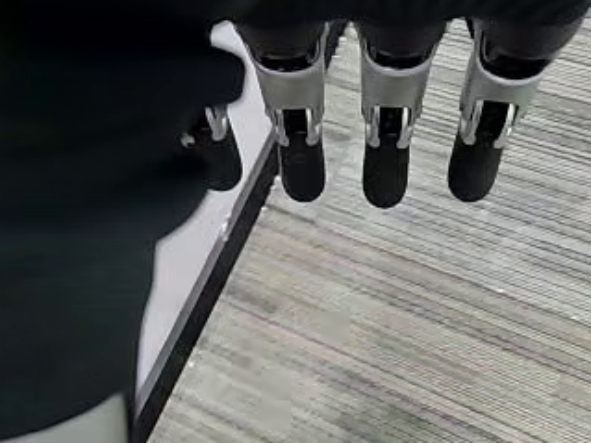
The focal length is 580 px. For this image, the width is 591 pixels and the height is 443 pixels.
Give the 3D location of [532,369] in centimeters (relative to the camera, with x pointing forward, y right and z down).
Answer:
(58.0, 24.9, 15.4)

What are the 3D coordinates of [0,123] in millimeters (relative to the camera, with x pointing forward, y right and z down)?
(47, -21, -7)

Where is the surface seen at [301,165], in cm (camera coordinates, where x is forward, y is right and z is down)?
(18.6, 0.2, -1.7)

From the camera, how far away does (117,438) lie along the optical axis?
2.67 inches

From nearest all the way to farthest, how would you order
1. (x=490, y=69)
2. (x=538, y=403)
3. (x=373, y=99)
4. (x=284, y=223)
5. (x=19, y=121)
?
(x=19, y=121), (x=490, y=69), (x=373, y=99), (x=538, y=403), (x=284, y=223)

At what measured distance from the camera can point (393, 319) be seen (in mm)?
645

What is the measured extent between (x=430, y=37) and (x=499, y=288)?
0.538 meters

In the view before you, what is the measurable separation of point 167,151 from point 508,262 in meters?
0.629

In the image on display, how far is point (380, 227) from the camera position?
0.694 meters

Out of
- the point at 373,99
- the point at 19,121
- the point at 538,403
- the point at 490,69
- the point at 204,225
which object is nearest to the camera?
the point at 19,121

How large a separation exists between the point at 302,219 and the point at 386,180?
52.2cm

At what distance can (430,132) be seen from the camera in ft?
2.374

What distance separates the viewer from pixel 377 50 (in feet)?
0.472

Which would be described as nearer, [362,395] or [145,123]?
[145,123]

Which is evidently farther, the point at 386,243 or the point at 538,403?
the point at 386,243

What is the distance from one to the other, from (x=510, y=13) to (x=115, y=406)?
0.072 metres

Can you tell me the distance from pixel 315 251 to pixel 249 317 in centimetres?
11.3

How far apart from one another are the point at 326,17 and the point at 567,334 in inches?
23.15

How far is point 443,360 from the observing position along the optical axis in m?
0.610

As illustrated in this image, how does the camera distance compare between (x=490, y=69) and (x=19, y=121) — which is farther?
(x=490, y=69)

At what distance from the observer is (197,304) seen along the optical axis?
26.82 inches

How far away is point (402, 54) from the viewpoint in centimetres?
14.1

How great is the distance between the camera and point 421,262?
0.662 m
